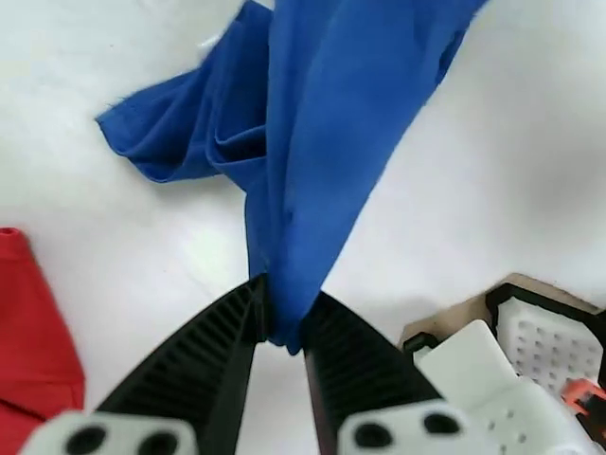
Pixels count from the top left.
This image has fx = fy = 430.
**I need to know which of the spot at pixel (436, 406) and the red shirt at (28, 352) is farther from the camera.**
red shirt at (28, 352)

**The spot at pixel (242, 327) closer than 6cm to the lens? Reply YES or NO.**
NO.

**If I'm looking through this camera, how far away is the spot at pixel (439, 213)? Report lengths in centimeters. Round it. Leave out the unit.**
21

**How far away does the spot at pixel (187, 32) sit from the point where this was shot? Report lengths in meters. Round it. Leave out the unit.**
0.18

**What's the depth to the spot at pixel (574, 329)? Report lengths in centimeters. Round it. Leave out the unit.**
22

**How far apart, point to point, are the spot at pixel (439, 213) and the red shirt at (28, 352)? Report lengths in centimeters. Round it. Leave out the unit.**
24

